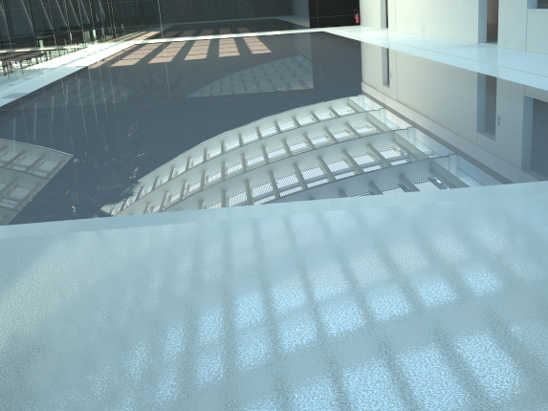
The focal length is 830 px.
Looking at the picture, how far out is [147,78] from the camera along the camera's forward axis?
19.5 meters

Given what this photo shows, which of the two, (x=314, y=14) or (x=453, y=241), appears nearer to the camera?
(x=453, y=241)

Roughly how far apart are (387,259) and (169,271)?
1256mm

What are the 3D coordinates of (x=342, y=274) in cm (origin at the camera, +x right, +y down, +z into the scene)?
(38, 38, 455)

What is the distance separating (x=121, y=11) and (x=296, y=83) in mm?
27325

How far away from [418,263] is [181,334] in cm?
150

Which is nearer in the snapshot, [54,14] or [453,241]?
[453,241]

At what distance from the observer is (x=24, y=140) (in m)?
11.0

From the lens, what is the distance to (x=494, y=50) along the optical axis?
20.5 metres

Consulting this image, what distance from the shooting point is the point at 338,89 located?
14575 mm

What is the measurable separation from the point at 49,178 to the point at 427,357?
5723mm

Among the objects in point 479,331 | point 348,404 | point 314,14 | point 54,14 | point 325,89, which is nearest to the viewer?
point 348,404

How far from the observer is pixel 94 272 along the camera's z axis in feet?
16.2

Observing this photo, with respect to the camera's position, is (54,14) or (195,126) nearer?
(195,126)

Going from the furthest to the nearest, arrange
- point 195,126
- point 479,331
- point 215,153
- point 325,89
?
point 325,89, point 195,126, point 215,153, point 479,331

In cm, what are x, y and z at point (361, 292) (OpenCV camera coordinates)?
(45, 45, 424)

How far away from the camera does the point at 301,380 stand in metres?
3.26

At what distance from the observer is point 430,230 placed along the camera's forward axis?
17.4 feet

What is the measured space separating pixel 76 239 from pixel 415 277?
8.12 feet

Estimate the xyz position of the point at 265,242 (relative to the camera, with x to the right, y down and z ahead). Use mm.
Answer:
(-53, 236, 5314)

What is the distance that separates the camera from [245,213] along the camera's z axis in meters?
6.23

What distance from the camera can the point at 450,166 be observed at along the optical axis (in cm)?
748

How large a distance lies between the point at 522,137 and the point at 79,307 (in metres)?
5.77
